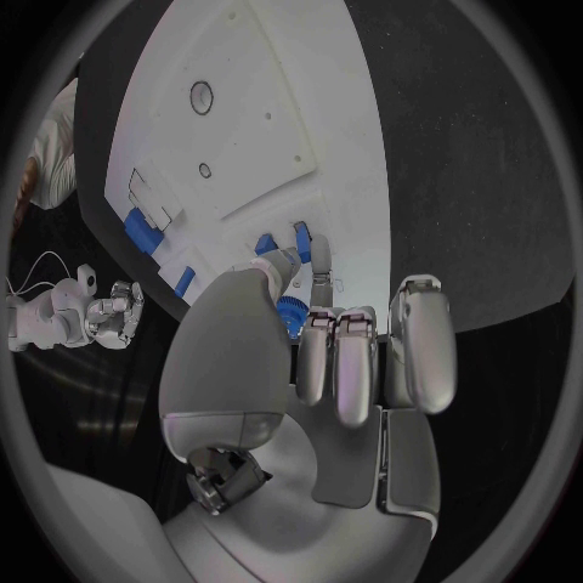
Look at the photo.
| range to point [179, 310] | 16 in |
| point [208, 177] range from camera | 5 in |
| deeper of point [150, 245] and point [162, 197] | point [150, 245] |
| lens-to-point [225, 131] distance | 4 in |
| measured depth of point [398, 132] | 3 in |
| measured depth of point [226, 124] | 3 in |
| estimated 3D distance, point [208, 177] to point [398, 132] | 6 in |
